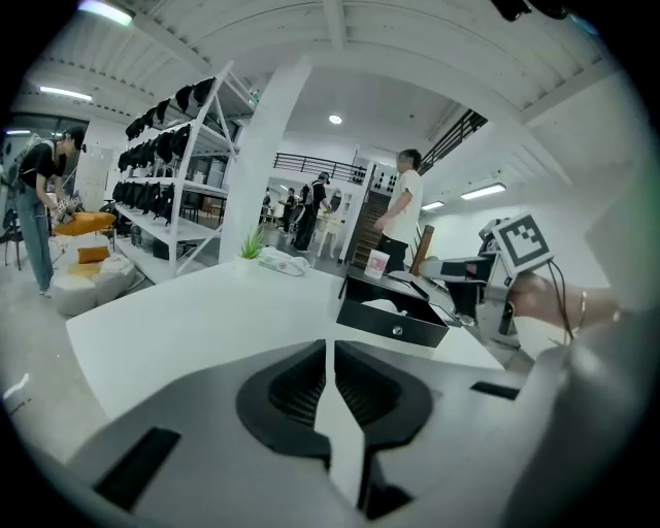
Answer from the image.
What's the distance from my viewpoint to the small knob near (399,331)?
Approximately 0.28 m

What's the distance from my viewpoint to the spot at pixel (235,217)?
Approximately 1.23 m

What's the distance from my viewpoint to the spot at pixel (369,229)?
Approximately 4.18 m

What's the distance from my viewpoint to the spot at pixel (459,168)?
Approximately 2.27 m

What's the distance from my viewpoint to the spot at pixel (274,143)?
Approximately 1.18 m

